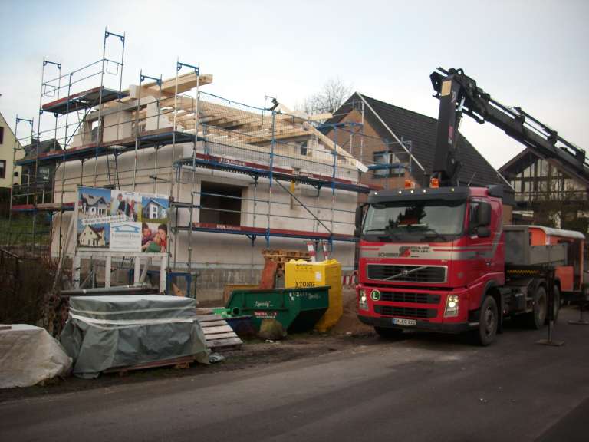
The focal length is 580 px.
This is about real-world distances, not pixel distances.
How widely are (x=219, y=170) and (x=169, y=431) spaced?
13451 millimetres

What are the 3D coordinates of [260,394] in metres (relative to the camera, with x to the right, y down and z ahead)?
(-0.43, 2.21, 7.34)

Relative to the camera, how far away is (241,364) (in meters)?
9.52

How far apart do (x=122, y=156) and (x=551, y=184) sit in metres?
22.3

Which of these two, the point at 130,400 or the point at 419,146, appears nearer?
the point at 130,400

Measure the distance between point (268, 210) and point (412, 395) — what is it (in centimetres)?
1240

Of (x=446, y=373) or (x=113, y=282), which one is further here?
(x=113, y=282)

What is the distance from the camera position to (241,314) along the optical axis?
12445mm

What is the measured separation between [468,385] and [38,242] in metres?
22.3

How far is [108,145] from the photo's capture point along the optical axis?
19141mm

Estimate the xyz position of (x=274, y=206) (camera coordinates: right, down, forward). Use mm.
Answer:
(-724, -533, 20531)

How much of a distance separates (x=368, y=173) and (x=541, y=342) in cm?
1988

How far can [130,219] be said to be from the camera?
539 inches

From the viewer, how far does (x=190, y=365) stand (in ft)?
30.1

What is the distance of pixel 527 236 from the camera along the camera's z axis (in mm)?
14062

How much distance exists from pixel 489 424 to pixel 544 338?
7.54 meters

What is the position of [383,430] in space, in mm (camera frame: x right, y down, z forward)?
(925, 2165, 5969)

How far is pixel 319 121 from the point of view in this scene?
22.9 m

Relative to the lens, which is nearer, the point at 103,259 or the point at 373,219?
the point at 373,219

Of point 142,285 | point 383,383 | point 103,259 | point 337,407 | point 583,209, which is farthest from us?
point 583,209

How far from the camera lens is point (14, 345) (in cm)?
750

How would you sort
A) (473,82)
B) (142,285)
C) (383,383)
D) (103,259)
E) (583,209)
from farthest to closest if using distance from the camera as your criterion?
(583,209) > (103,259) > (473,82) > (142,285) > (383,383)

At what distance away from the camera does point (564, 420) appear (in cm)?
653
